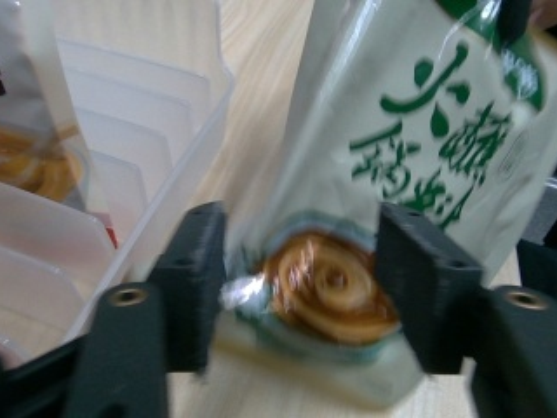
[request] What depth would a depth sensor at the camera report for the point at (507,337)?
[reply] about 62 millimeters
[request] Is the point at (157,126) or the point at (54,110) the nearer one?
[reply] the point at (54,110)
[request] depth of the point at (267,63)
[reply] about 334 millimeters
